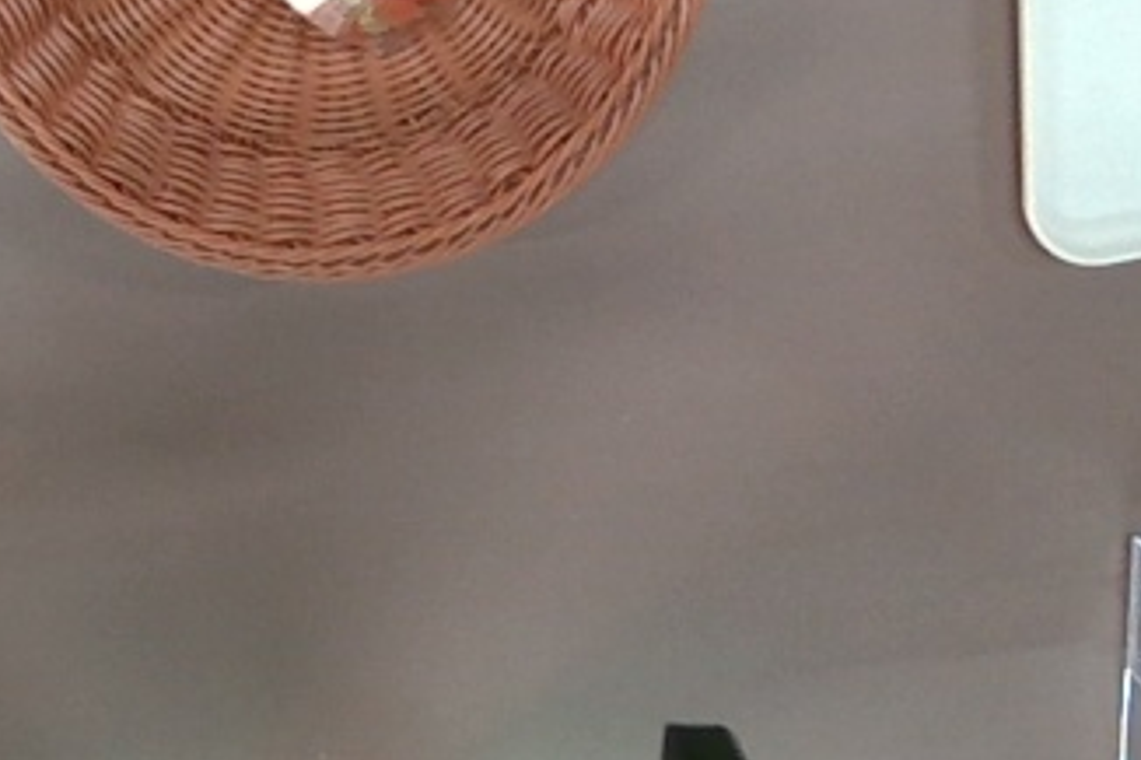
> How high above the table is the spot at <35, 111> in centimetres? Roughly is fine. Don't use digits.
Five centimetres
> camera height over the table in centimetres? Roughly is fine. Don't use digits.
Fifty-five centimetres
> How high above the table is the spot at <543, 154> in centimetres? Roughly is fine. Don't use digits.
Five centimetres
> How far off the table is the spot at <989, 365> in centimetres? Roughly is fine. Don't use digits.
Zero centimetres
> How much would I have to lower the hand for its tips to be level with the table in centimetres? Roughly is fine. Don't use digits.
Forty-two centimetres
